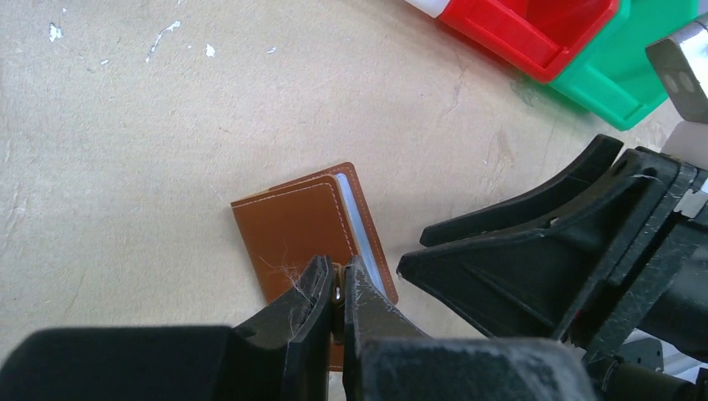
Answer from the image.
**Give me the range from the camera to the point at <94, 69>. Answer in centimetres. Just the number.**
18.2

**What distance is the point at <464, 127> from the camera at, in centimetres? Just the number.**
29.6

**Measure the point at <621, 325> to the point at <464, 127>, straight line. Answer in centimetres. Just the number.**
18.9

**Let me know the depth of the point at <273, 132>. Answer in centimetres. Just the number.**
22.3

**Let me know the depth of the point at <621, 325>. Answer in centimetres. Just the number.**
14.7

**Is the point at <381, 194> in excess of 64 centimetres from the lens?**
No.

